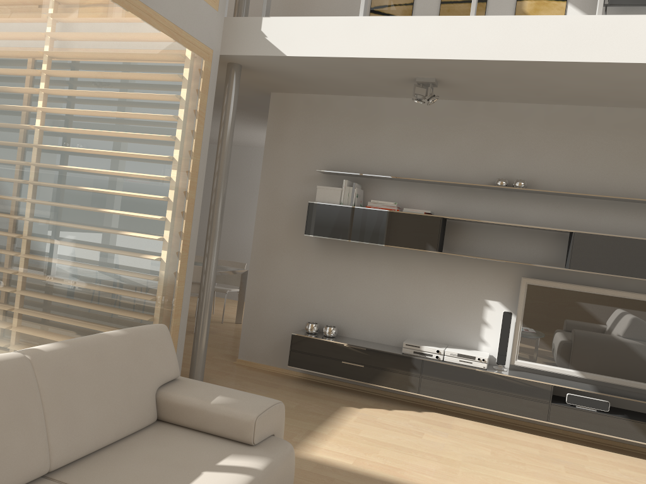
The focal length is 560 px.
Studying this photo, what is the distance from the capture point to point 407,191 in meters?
5.04

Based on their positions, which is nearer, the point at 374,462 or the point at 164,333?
the point at 164,333

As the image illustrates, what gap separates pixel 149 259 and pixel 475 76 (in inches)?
107

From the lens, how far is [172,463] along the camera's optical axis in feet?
7.28

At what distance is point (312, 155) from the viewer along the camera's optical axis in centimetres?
535

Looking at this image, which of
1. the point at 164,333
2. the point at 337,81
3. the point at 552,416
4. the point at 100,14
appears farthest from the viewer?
the point at 337,81

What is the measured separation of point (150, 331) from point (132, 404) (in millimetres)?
387

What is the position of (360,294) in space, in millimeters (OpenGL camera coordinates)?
(347, -486, -5165)

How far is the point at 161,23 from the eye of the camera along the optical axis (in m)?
3.72

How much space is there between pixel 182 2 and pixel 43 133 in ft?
5.05

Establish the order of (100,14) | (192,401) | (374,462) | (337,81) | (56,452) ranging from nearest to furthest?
(56,452)
(192,401)
(100,14)
(374,462)
(337,81)

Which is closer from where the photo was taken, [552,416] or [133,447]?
[133,447]

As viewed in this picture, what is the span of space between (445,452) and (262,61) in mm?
3254

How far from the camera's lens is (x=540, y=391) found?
14.3 feet

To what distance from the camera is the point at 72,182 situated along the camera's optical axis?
3170mm

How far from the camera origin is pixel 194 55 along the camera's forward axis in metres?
4.13

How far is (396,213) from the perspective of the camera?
4769mm

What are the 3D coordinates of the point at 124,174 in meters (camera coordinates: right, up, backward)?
(-1.27, 0.43, -3.57)

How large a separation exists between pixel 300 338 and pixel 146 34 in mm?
2787

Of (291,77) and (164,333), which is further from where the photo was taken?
(291,77)

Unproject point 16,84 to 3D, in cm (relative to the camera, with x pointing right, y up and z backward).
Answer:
(-151, 77, -275)

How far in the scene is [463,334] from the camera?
4.85m

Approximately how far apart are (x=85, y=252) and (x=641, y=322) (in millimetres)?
4052
